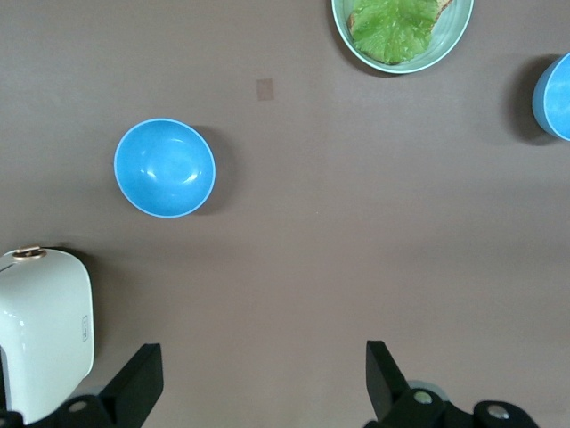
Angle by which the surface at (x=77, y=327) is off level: 86°
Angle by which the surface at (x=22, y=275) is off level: 87°
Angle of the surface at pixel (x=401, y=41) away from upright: 81°
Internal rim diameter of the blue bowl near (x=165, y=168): 0.127 meters
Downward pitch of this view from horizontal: 78°
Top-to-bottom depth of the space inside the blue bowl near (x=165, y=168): 0.048 meters
